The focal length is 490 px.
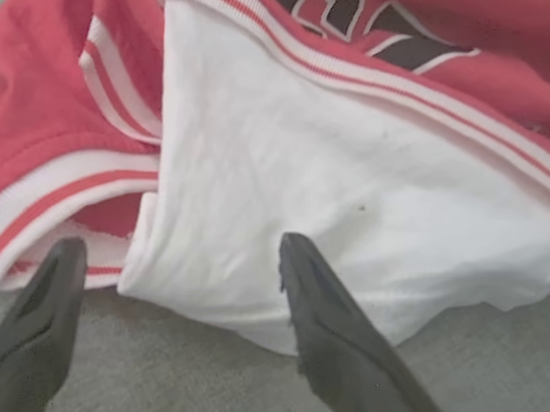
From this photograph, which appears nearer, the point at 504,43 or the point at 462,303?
the point at 462,303

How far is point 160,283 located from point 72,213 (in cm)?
3.3

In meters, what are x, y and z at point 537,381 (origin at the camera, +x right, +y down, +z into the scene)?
(0.082, 0.056, 0.171)

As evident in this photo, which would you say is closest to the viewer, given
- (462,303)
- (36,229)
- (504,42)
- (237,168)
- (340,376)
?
(340,376)

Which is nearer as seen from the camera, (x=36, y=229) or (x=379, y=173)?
(x=36, y=229)

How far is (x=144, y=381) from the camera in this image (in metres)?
0.121

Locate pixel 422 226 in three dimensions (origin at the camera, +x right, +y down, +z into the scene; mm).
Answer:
(40, 6, 147)

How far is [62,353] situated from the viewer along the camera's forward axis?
7.9 centimetres

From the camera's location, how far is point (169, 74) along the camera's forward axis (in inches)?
5.07

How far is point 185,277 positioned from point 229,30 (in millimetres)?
75

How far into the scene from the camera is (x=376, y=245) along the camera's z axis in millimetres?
143

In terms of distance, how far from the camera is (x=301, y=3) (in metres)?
0.178

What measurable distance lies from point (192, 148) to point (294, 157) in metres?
0.031

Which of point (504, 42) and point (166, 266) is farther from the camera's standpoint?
point (504, 42)

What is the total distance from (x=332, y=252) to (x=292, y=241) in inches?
1.55

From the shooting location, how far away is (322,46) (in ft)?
0.529

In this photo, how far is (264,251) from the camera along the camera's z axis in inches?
5.00

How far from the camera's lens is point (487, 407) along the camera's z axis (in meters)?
0.157

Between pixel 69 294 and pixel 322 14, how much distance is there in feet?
0.466

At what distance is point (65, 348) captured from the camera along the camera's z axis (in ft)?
0.264

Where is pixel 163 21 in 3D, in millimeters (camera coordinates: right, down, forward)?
(-32, -53, 138)

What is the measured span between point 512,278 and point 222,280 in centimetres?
8.3

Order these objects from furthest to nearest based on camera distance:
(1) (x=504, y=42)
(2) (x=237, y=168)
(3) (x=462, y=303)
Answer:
1. (1) (x=504, y=42)
2. (3) (x=462, y=303)
3. (2) (x=237, y=168)
